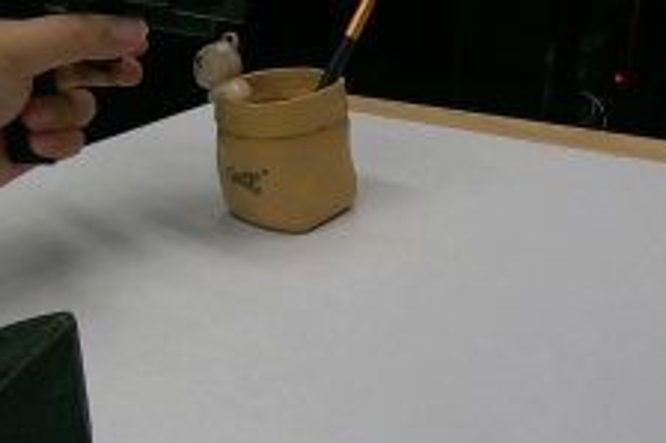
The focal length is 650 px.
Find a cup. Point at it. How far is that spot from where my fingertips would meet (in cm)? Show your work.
Where the fingertips would meet: at (392, 346), depth ≈ 11.2 cm
Cup: at (286, 167), depth ≈ 35.4 cm
Forward = object depth - fingertip depth = 35.4 - 11.2 = 24.2 cm
Right of the fingertips ≈ -3.8 cm
Down from the fingertips ≈ -8.4 cm
Distance = sqrt(forward^2 + right^2 + down^2) = sqrt(24.2^2 + (-3.8)^2 + (-8.4)^2) = 25.9 cm
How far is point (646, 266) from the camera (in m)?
0.303
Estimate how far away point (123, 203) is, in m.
0.440
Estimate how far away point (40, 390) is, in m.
0.075
